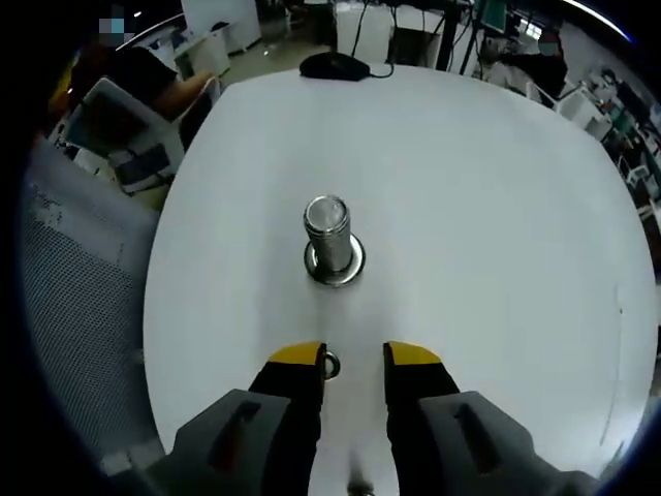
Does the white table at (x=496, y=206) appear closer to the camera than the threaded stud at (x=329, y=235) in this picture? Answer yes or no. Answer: No
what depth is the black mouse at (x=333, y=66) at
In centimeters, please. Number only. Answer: 24
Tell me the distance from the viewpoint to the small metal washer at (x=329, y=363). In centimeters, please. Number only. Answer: 12
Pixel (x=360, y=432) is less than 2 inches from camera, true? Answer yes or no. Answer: No
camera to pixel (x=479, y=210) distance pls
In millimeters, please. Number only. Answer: 165
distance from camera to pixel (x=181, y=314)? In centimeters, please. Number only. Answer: 13
